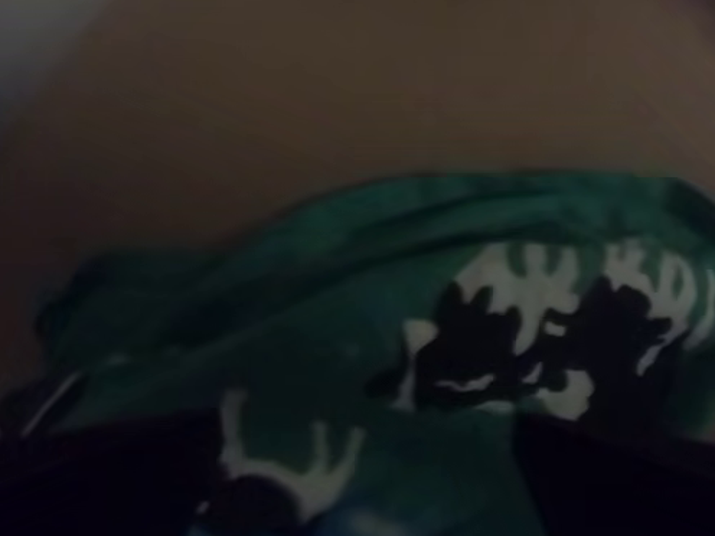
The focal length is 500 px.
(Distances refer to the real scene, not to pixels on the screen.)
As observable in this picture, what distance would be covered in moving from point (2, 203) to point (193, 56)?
0.200 m

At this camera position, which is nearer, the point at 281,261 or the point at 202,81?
the point at 281,261

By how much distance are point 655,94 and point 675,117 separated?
2.0 cm

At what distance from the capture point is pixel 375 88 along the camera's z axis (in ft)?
0.971

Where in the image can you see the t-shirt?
[402, 239]

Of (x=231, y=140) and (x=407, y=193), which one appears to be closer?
(x=407, y=193)

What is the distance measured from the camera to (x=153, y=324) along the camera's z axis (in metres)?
0.246

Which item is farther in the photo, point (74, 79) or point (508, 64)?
point (74, 79)

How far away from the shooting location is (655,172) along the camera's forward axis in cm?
25.0

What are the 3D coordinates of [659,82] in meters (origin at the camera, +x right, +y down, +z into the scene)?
(0.196, -0.125, 0.266)

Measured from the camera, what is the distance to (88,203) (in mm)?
313

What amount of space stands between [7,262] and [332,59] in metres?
0.284

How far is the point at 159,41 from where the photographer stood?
348 millimetres

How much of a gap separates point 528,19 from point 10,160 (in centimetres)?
42.3

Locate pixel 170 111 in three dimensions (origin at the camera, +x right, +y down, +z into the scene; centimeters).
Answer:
(-13.1, -11.1, 32.1)

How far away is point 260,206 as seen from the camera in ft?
0.936

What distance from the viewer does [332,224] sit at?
0.250 m

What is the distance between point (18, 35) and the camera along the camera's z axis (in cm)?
41.5
